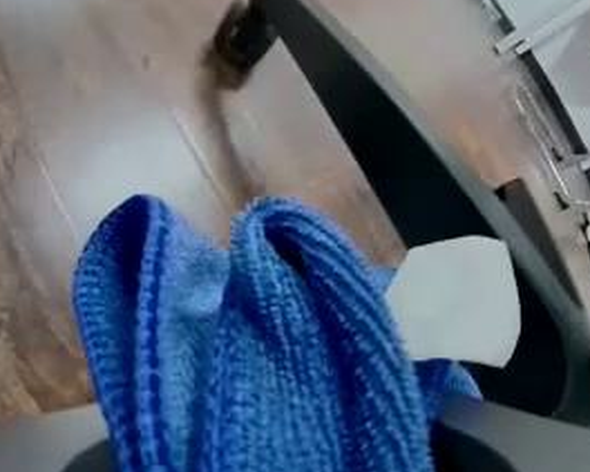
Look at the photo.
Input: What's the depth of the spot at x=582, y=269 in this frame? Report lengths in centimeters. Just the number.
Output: 98.3
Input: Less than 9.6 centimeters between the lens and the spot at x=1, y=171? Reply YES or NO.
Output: NO
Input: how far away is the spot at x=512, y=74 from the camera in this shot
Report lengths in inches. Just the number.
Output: 52.1
